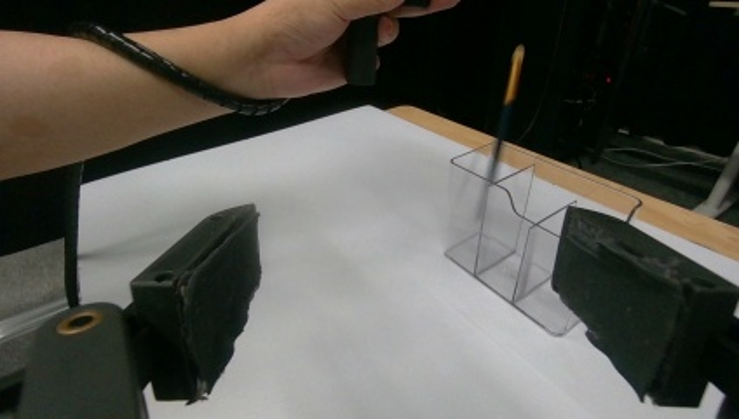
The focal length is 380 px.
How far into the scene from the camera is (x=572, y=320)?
11.57 inches

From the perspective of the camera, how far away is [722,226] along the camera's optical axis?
417 mm

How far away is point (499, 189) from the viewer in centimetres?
27.9

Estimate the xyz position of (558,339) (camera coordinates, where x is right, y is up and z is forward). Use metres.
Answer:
(0.144, -0.099, 0.287)

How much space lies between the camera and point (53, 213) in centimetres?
130.8

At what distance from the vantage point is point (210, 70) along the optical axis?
24.2cm

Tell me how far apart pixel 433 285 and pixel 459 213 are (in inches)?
2.68

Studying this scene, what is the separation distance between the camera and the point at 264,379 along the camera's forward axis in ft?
0.88

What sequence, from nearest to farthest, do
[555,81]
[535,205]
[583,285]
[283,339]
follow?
1. [583,285]
2. [283,339]
3. [535,205]
4. [555,81]

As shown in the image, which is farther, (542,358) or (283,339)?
(283,339)

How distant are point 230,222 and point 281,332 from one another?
0.802 feet

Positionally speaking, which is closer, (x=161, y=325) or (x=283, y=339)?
(x=161, y=325)

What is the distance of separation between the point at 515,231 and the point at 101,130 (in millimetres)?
293

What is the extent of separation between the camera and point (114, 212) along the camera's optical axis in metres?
0.45

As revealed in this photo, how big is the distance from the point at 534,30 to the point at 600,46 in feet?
2.13

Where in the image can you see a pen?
(511,84)

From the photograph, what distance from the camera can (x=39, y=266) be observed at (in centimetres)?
137.8

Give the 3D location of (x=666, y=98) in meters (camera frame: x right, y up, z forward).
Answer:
(1.394, 0.516, 1.759)
